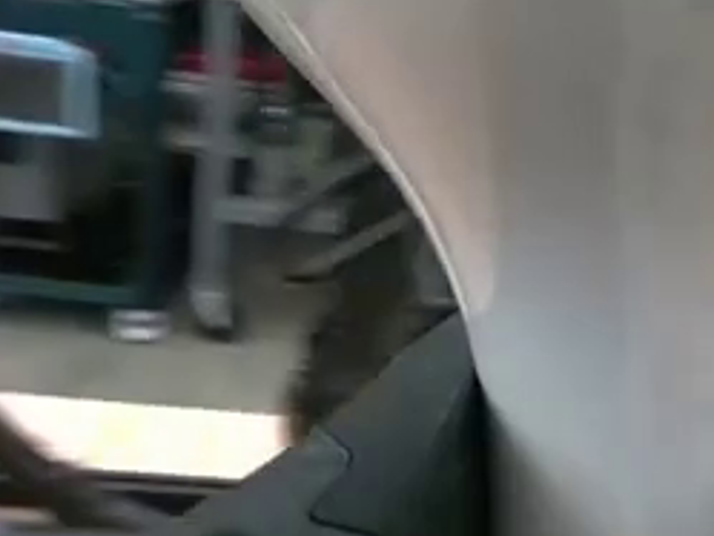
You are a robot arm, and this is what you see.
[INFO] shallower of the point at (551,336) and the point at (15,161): the point at (551,336)
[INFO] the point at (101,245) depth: 2.5 m
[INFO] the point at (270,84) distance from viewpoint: 2.7 m
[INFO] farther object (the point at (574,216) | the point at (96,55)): the point at (96,55)
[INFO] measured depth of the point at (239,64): 2.5 m
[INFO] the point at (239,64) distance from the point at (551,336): 2.5 m
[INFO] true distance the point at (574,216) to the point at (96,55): 2.4 m
